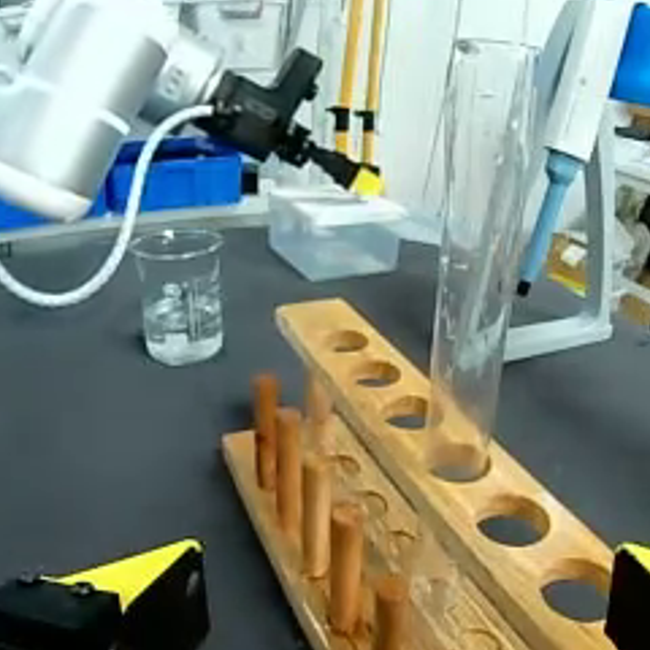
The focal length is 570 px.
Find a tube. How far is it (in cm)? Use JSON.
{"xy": [494, 158], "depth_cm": 13.4}
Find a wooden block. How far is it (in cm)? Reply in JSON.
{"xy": [567, 537], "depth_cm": 15.0}
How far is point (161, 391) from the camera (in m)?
0.350
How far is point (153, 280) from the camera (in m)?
0.351
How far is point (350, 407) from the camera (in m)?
0.205
